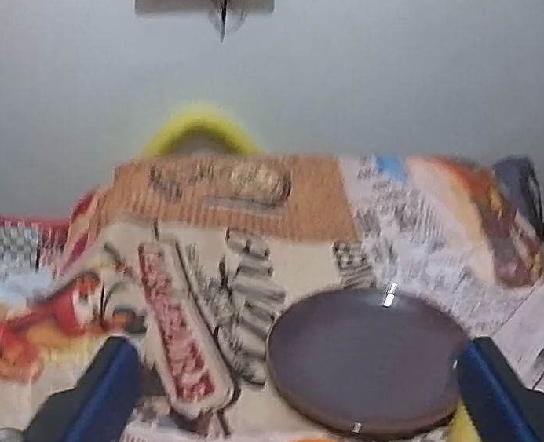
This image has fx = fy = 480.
Is there a grey plate in this image? Reply YES or NO.

YES.

What is the distance between the camera and the point at [341, 414]?

~36.0 cm.

